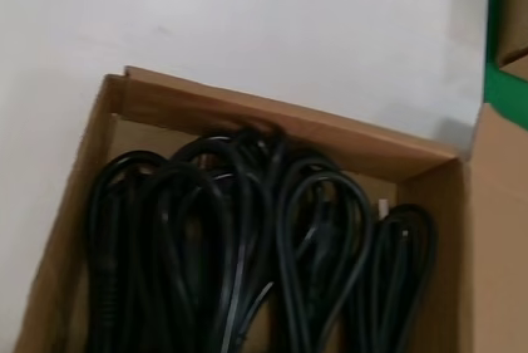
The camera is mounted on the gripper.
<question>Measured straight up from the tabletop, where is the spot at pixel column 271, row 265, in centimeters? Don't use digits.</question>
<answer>Four centimetres</answer>
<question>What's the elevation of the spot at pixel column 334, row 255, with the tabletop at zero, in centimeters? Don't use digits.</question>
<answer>Three centimetres</answer>
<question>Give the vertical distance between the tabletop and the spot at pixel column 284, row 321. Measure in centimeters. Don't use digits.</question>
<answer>Three centimetres</answer>
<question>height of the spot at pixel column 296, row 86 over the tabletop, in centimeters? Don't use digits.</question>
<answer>Zero centimetres</answer>
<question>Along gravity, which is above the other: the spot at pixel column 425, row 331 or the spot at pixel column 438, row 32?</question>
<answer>The spot at pixel column 425, row 331</answer>
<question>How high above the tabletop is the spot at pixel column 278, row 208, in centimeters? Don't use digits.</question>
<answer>Four centimetres</answer>
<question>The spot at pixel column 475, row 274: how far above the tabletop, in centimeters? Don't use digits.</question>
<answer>Five centimetres</answer>
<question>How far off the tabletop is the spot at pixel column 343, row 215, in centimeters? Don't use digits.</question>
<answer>Three centimetres</answer>
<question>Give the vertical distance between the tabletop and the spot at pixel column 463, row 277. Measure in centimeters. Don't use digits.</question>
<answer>Five centimetres</answer>
